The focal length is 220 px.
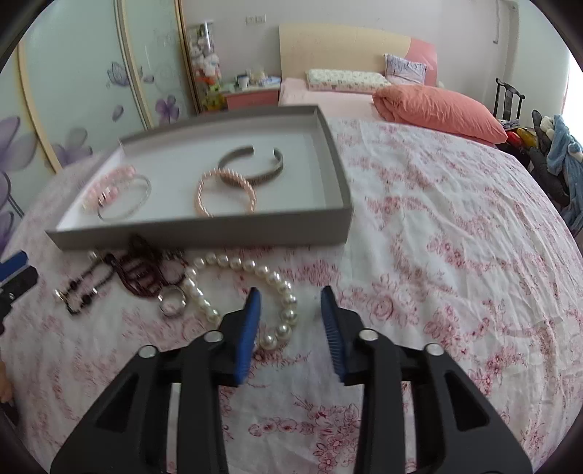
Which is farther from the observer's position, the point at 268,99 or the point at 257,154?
the point at 268,99

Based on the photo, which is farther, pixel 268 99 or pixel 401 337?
pixel 268 99

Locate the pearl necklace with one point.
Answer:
(233, 264)

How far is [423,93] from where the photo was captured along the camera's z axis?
31.14 inches

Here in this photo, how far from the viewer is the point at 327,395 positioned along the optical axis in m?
0.093

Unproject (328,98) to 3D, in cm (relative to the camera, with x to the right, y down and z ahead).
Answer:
(24.0, -89.6, 124.7)

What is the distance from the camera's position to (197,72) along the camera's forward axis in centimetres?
146.4

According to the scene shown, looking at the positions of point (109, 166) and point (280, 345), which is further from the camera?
point (109, 166)

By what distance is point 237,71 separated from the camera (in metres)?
1.621

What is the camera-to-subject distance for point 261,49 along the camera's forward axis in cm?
146.6

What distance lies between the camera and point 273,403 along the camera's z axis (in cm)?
9.1

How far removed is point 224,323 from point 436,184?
230mm

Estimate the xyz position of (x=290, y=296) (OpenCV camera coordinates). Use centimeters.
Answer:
(0.0, 3.4, 12.6)

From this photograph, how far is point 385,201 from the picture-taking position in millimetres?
181

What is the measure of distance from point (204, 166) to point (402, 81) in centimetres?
199.4

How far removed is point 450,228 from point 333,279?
118 millimetres

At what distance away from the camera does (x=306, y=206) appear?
0.178 m

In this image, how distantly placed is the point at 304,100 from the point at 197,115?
1.292 metres

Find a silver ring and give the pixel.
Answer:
(172,299)
